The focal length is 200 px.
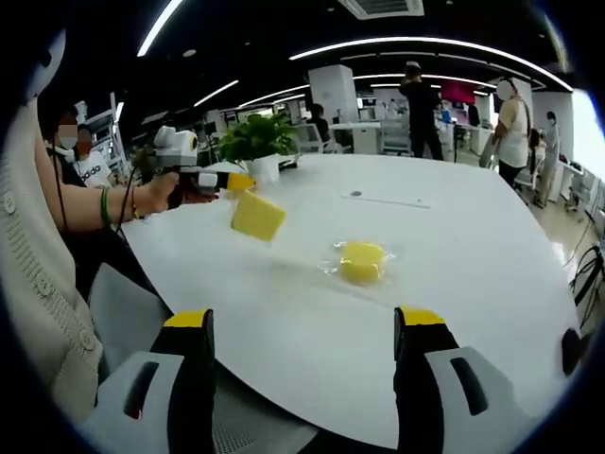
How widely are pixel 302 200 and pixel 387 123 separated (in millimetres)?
2938

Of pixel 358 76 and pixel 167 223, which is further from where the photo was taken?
pixel 358 76

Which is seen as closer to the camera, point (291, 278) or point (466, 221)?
point (291, 278)

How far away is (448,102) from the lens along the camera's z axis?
207.9cm

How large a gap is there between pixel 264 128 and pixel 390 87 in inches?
233.05

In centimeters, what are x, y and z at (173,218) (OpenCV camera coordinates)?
(-59.5, -2.6, 77.1)

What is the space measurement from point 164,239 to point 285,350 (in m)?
0.615

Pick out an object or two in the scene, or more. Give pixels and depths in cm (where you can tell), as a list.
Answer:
- white table (473, 312)
- potted plant (257, 142): 73.3 cm

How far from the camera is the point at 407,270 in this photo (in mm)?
330

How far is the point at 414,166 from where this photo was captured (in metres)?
0.832

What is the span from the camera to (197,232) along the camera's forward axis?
1.981 feet

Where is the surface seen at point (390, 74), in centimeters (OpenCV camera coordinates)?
(254.7, -439.1, 422.7)

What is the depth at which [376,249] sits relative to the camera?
1.129 ft

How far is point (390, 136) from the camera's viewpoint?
2.784 metres

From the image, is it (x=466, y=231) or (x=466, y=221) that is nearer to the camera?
(x=466, y=231)

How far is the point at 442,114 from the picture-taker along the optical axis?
2396 mm

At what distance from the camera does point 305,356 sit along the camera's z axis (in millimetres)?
232

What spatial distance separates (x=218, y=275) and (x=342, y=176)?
0.638m
